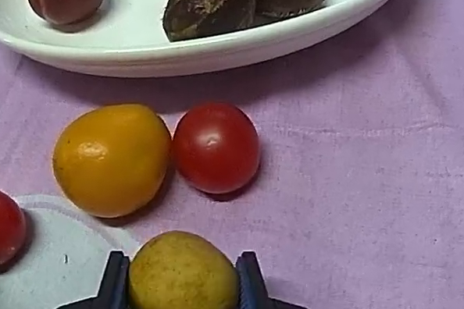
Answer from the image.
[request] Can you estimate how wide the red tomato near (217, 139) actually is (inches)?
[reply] Somewhere near 1.1 inches.
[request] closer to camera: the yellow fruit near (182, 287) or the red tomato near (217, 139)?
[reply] That would be the yellow fruit.
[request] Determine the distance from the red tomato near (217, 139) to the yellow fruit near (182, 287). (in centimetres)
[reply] My estimate is 6.2 centimetres.
